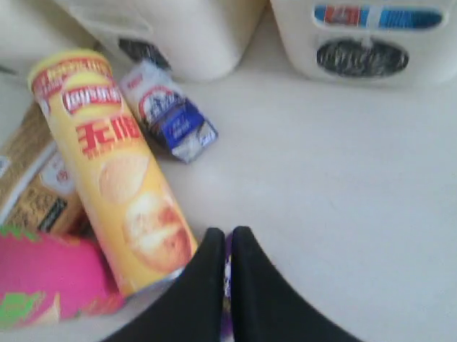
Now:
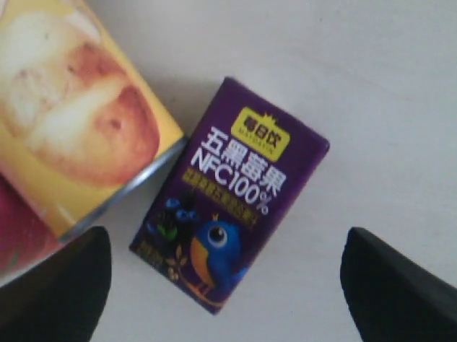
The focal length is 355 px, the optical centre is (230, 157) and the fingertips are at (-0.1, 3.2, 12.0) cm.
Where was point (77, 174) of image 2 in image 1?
[149, 264]
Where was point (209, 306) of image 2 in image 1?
out of view
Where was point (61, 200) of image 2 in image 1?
[135, 277]
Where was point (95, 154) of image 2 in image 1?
[160, 256]
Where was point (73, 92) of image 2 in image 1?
[157, 227]
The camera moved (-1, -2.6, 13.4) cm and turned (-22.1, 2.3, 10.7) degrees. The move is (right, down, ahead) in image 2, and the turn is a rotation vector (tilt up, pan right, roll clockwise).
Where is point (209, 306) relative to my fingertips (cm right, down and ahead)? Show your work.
Match in image 1: out of view, so can't triangulate
Depth ≈ 15.4 cm
Right of the camera = (x - centre x) · depth / focal length = (209 - 230) · 15.4 / 355 = -0.9 cm
Down from the camera = (y - centre y) · depth / focal length = (306 - 157) · 15.4 / 355 = 6.5 cm
From the fingertips = (right, down, depth) - fingertips = (-0.9, 6.5, 15.4) - (-0.1, 3.2, 12.0) = (-0.8, 3.3, 3.4) cm
Between the fingers? no
